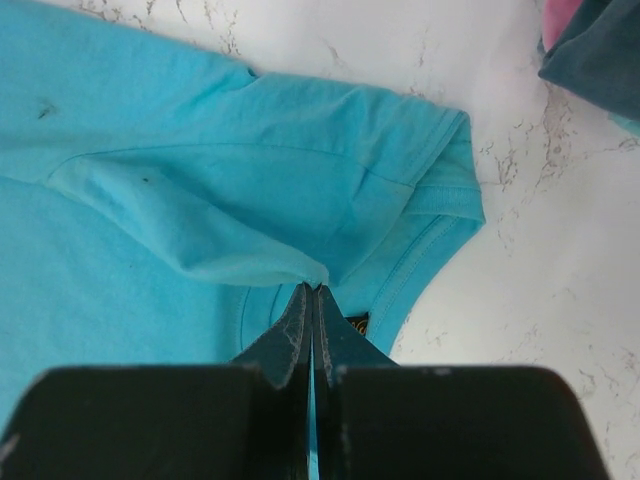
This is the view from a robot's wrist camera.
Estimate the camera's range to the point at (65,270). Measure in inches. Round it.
9 inches
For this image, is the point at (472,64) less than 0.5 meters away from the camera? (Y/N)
Y
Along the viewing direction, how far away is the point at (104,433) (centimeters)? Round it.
3 centimeters
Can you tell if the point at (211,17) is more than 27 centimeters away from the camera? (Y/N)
N
